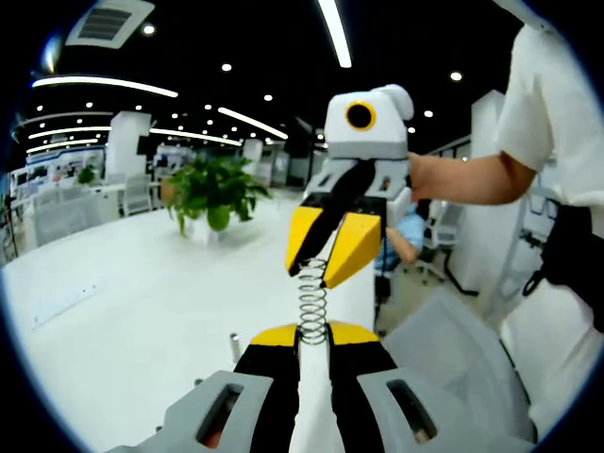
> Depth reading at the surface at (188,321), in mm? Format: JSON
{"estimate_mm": 288}
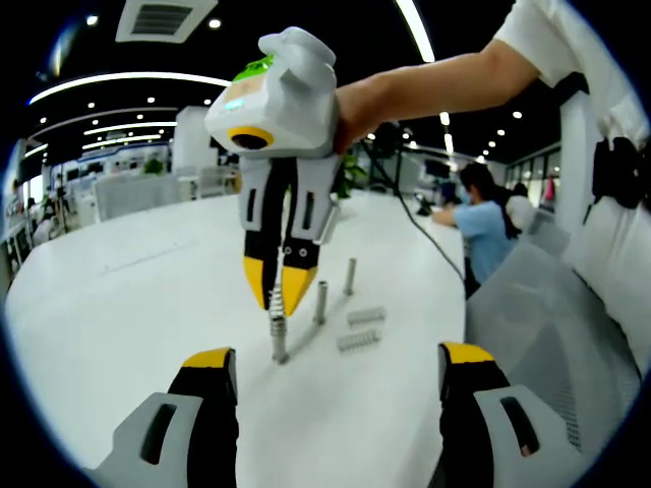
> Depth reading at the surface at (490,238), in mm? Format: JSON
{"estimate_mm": 850}
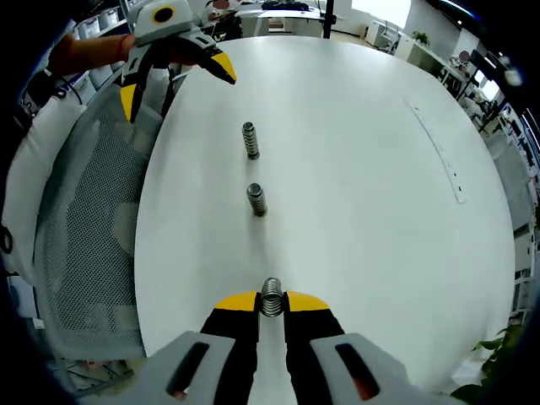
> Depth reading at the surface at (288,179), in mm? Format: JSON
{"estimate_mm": 223}
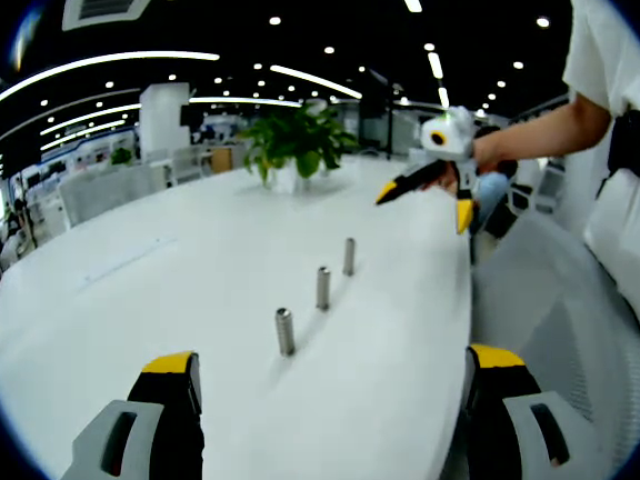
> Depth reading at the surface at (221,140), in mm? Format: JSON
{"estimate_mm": 5216}
